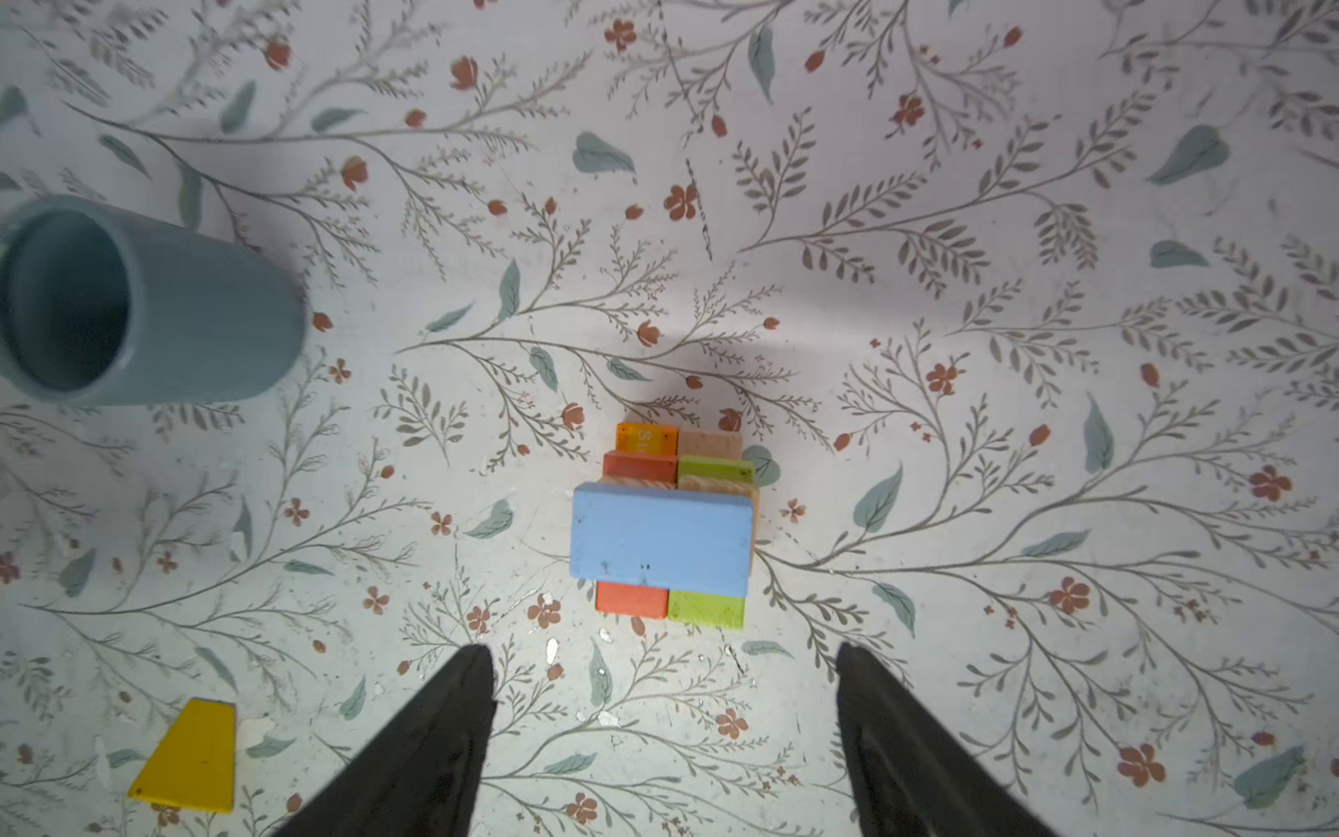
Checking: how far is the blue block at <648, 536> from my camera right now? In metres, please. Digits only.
0.155
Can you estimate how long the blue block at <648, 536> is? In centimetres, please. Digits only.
6.0
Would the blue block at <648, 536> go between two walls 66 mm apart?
Yes.
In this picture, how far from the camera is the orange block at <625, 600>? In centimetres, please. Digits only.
18.7
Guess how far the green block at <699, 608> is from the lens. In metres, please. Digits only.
0.184
